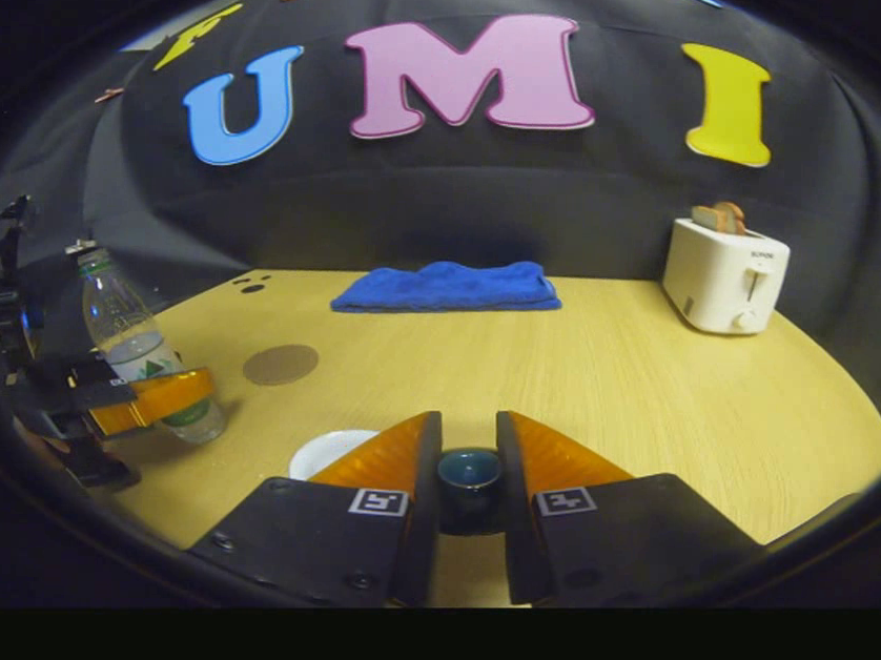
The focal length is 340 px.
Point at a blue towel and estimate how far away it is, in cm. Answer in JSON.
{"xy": [446, 287], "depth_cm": 53.5}
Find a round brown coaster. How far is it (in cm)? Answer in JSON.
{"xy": [281, 364], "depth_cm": 36.2}
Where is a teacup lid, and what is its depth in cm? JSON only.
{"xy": [468, 469], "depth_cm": 10.2}
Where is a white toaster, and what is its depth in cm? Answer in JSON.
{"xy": [725, 274], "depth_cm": 32.3}
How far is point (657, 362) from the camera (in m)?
0.338
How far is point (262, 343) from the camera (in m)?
0.409
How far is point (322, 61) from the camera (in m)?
0.403
